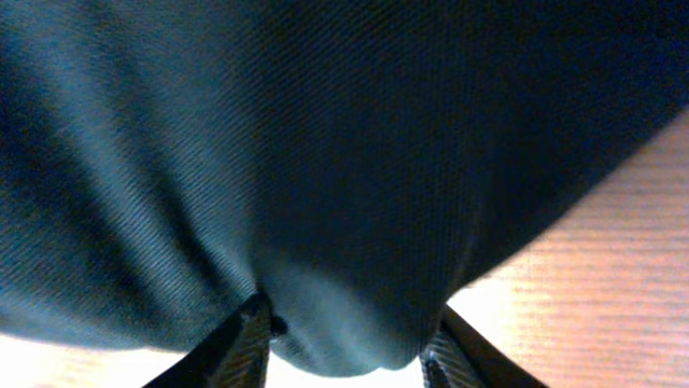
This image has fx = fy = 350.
**Forward distance along the tool axis, fingertips to the black fabric located at (317,151)? Give it in centimeters.**
1.4cm

**How far apart sideways are the gripper tips and the black fabric located at (317,151), and in what direction? Give it in centimeters.**
left by 0.6cm

**The black fabric located at (317,151): does the gripper go up or down in its camera picture to point straight at it?**
up

